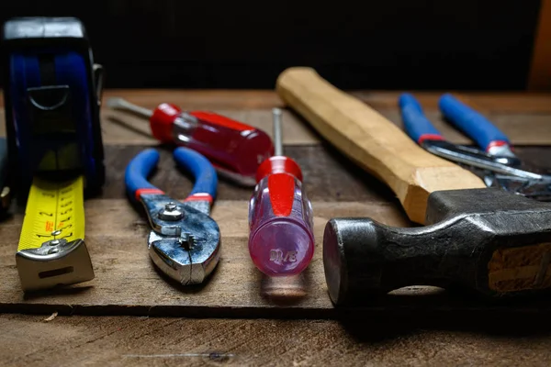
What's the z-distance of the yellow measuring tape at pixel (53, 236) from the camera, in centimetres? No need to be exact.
42cm.

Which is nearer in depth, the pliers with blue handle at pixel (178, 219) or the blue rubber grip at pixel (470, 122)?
The pliers with blue handle is closest.

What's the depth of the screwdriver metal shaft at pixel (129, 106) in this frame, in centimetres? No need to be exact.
Approximately 62cm.

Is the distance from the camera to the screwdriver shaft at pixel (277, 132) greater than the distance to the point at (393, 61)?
no

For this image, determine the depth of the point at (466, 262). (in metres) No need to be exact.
Its depth is about 0.38m.

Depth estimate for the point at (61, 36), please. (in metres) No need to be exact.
About 0.46m.

